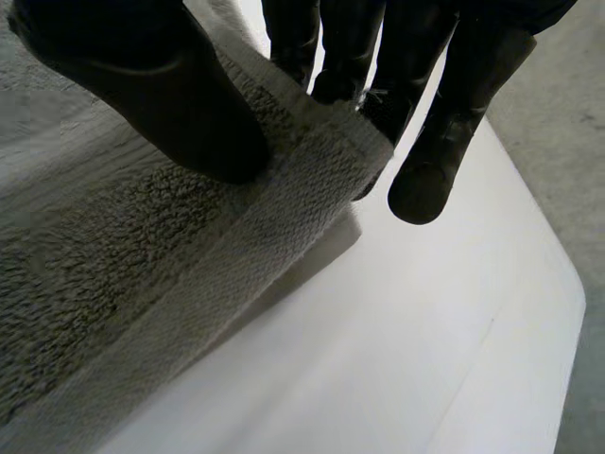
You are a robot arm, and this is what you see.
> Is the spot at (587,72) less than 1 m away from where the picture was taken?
Yes
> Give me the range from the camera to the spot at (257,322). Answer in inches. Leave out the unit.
8.3
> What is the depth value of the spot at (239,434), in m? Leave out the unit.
0.182
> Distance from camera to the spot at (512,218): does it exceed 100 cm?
No
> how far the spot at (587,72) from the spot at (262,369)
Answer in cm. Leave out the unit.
56.3
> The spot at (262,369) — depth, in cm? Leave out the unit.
20.1
